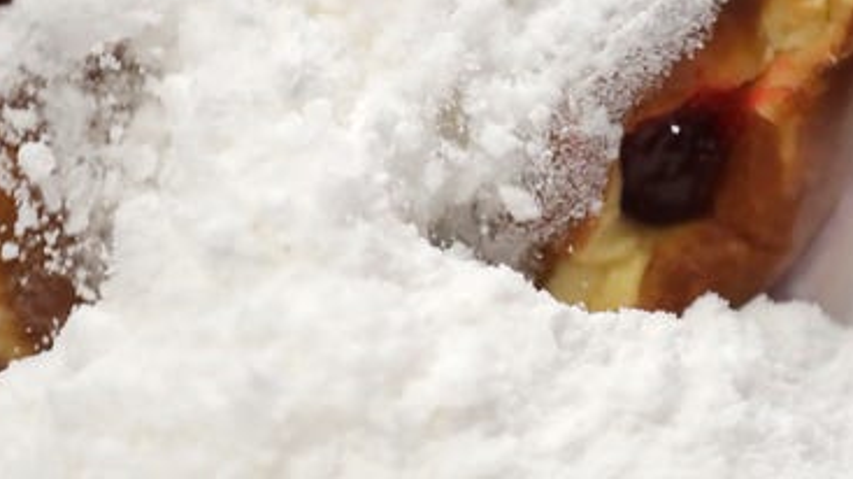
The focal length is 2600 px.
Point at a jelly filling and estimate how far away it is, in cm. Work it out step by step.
Pixel: (677, 161)
Edge pixels: (633, 217), (726, 98)
Size in pixels = √((726 − 633)² + (217 − 98)²) = 151 px
Real size ≈ 2.0 cm
Depth = focal length × real size ÷ size in pixels = 2600 × 2.0 ÷ 151 = 34.4 cm
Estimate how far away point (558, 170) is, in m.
0.335
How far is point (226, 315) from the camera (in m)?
0.310
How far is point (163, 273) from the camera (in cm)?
31.7
